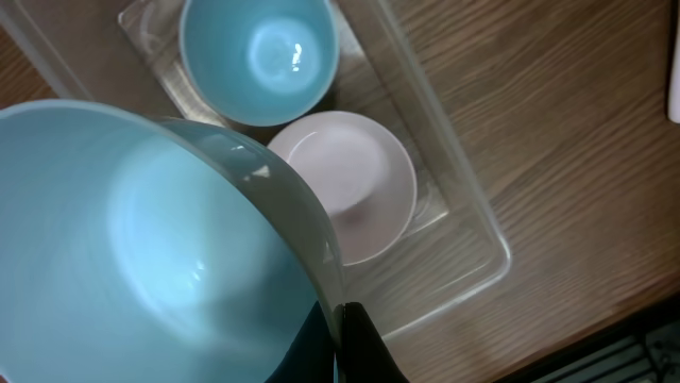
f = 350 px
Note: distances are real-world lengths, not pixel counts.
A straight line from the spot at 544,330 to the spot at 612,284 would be 80 millimetres long.
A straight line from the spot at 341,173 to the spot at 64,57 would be 251 millimetres long.
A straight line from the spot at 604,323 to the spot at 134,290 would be 428 millimetres long.
